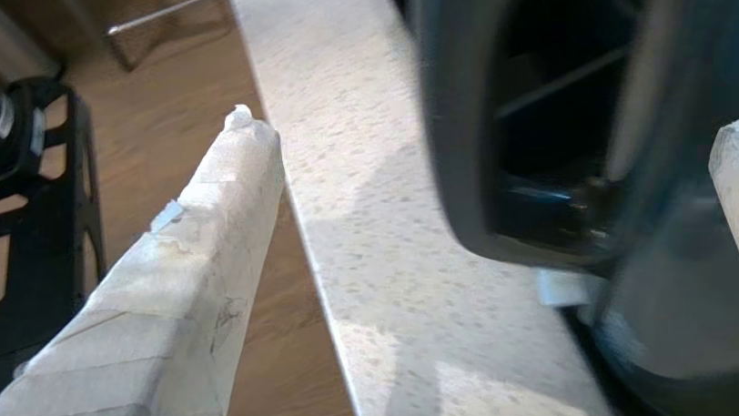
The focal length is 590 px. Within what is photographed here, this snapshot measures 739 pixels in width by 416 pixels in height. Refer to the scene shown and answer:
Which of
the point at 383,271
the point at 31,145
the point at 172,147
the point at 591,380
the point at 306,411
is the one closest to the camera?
the point at 591,380

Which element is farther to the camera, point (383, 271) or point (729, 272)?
point (383, 271)

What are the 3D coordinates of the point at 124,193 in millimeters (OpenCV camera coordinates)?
(-544, -33, 1403)

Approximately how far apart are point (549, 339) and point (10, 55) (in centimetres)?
156.8

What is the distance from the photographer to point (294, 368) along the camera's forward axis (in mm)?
1122

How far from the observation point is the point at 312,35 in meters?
0.420

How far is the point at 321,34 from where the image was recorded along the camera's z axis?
0.418 metres

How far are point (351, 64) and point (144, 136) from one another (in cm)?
119.8

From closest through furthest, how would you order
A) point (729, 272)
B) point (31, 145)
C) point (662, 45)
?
point (662, 45), point (729, 272), point (31, 145)

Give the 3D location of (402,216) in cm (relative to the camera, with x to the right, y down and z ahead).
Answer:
(1.9, 0.5, 32.7)

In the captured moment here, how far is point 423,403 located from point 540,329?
6.5cm

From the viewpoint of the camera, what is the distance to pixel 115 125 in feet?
4.994

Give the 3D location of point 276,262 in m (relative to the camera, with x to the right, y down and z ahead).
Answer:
(-0.185, 0.112, 1.238)

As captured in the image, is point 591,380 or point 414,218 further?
point 414,218

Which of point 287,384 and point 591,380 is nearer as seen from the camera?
point 591,380

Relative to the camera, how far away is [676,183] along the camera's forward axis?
0.413 ft

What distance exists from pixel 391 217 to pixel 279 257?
37.00 inches

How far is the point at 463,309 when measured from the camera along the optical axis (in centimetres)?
29.1

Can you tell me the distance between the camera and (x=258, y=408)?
1104mm

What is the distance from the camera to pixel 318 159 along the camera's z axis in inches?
14.24

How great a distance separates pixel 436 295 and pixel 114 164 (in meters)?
1.325

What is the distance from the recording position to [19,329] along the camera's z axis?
0.369 meters

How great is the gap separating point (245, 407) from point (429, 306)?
909 millimetres
